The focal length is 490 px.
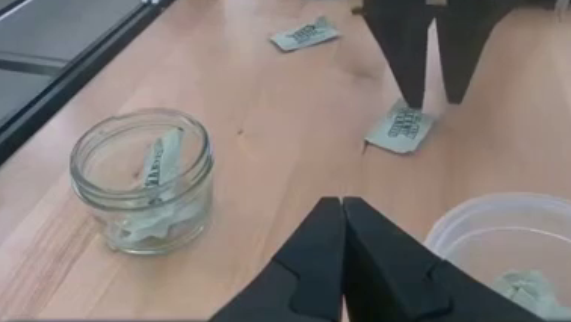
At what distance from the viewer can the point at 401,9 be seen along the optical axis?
0.299 meters

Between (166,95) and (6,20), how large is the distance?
2.294 meters

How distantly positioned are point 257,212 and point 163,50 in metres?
0.216

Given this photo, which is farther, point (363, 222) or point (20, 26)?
point (20, 26)

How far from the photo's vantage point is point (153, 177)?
0.266 m

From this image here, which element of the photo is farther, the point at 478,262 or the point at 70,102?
the point at 70,102

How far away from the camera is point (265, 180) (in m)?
0.305

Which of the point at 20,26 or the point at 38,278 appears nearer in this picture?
the point at 38,278

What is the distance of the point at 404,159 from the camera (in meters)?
0.318

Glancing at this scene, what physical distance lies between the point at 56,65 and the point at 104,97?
1741mm

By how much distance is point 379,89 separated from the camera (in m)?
0.381

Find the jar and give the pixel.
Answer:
[142, 180]

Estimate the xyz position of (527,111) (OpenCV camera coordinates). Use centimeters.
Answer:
(18.1, -3.7, 35.7)

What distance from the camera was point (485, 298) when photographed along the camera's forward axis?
6.2cm

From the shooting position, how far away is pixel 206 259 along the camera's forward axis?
0.260 m

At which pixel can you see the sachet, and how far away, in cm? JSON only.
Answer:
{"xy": [399, 124], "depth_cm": 34.4}

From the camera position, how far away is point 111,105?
1.220 ft

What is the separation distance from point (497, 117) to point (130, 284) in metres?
0.271

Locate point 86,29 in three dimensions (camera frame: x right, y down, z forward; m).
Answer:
(-0.880, -0.585, 2.172)
